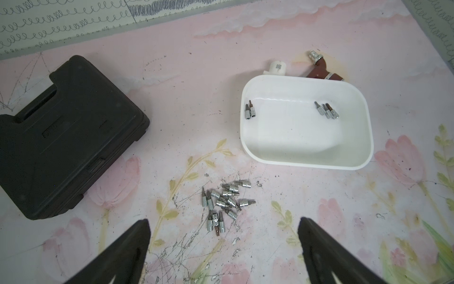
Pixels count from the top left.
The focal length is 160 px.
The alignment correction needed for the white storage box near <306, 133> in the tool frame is 18 centimeters to the right and 6 centimeters down.
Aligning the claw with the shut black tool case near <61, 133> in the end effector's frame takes 28 centimeters to the left and 3 centimeters down.
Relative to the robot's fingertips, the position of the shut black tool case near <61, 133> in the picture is higher.
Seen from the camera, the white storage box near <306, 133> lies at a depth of 35 centimeters.
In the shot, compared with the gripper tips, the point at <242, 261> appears lower.
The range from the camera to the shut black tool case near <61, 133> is 28 centimeters.
